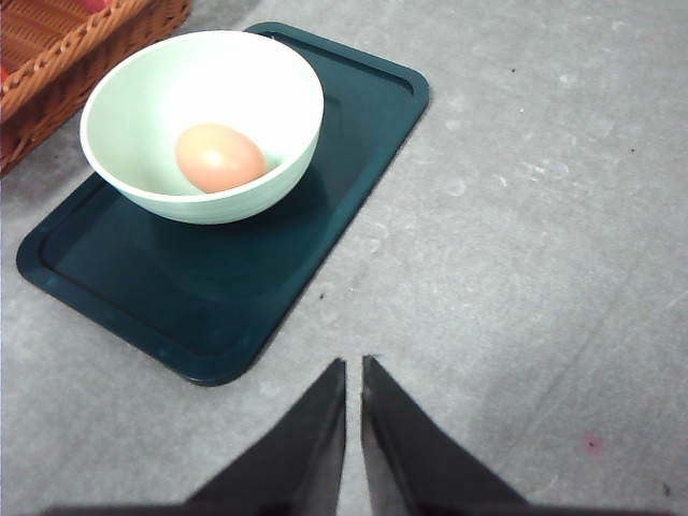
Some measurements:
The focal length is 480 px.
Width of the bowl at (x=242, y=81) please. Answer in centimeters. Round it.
12 centimeters
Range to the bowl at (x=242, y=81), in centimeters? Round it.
31 centimeters
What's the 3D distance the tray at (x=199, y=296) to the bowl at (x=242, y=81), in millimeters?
139 millimeters
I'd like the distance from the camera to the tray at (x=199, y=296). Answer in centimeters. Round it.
28 centimeters
